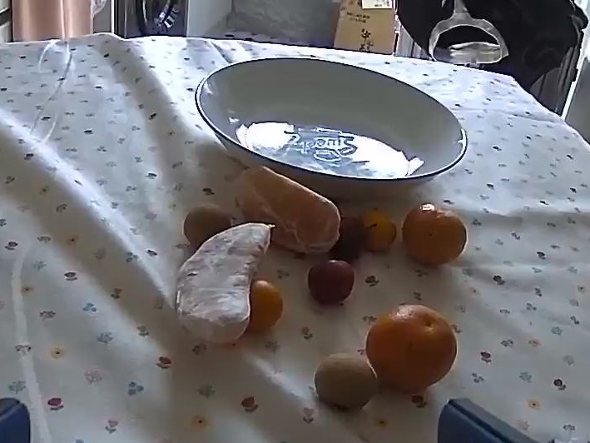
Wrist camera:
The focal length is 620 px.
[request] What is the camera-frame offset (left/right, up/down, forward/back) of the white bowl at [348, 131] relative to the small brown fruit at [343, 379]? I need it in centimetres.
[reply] 4.3 cm to the right, 15.8 cm up and 22.2 cm forward
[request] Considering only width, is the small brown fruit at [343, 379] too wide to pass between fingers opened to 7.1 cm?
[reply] no
